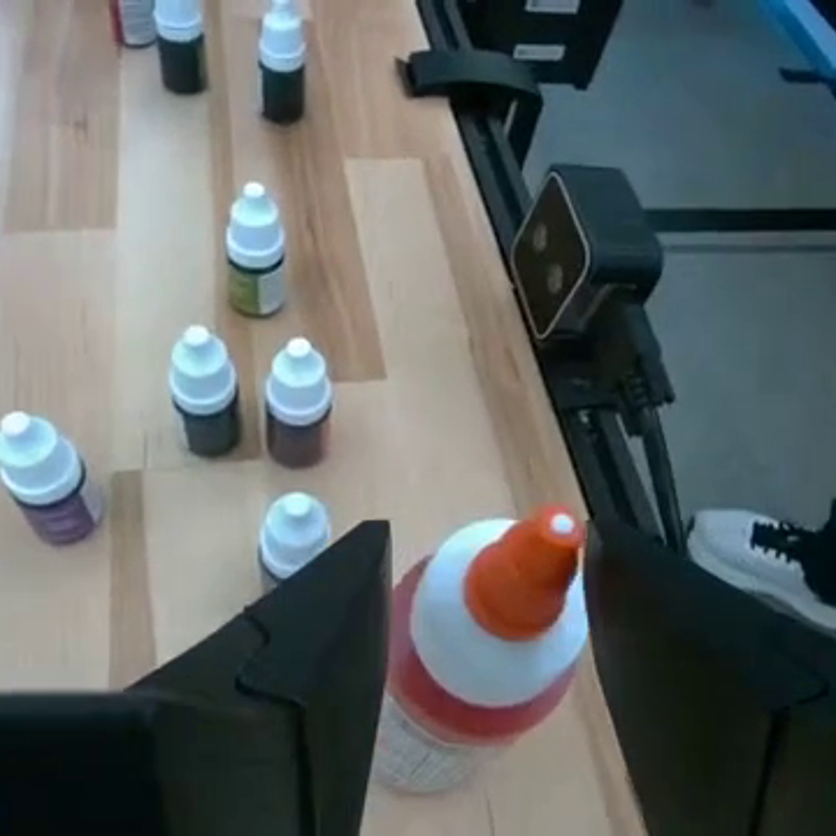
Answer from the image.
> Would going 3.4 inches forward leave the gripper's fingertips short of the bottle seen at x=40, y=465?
no
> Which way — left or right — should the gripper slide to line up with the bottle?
left
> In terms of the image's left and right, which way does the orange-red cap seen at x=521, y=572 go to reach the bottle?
left
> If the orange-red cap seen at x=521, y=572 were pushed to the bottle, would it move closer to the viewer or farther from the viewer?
farther
